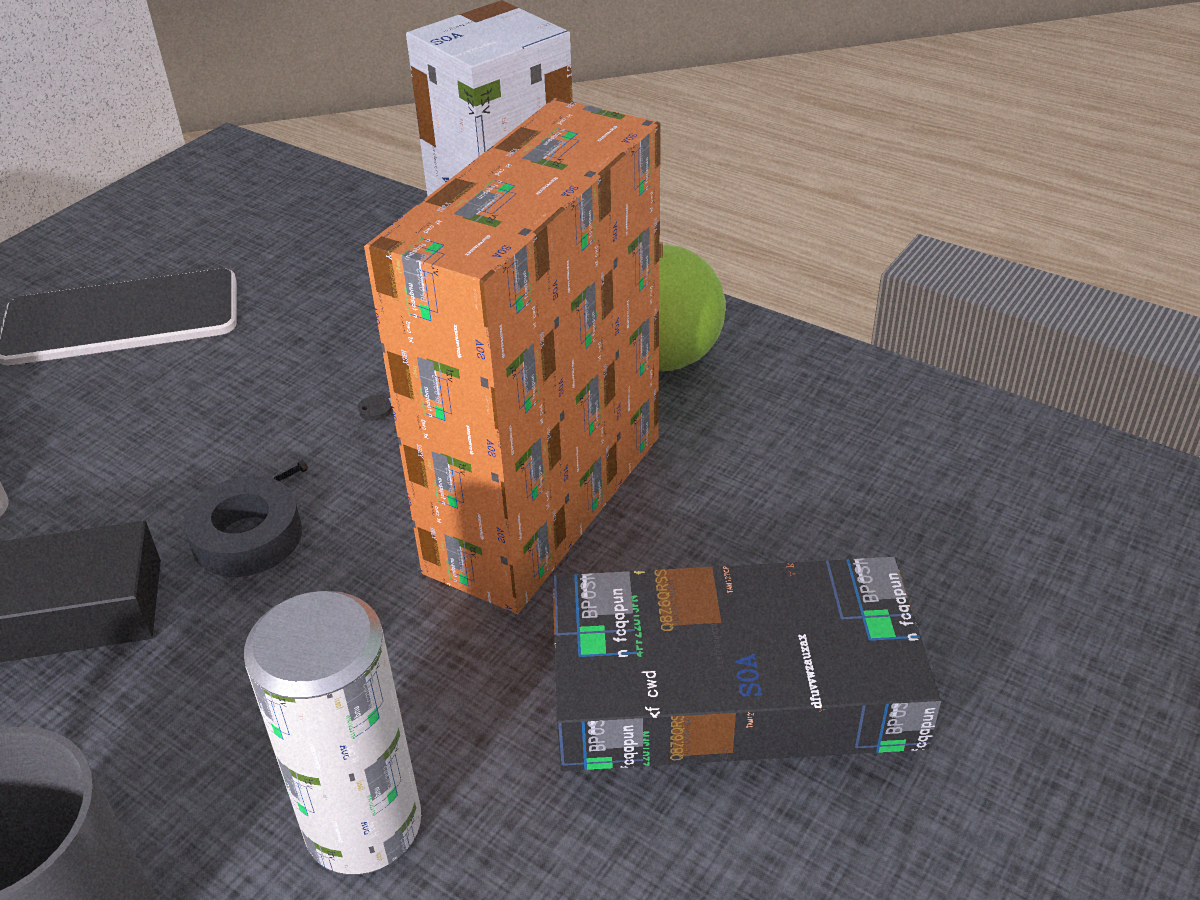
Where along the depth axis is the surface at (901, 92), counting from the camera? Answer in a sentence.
It's roughly 302.0cm from the lens.
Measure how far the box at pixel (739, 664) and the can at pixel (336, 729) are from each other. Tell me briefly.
19.7cm
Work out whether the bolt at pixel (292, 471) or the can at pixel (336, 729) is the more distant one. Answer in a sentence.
The bolt sits farther back.
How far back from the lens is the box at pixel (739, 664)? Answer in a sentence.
The depth is 58.1cm.
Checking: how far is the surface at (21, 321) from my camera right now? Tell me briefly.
Depth: 86.1cm.
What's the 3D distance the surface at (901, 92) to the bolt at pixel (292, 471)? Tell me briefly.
Close to 260.9cm.
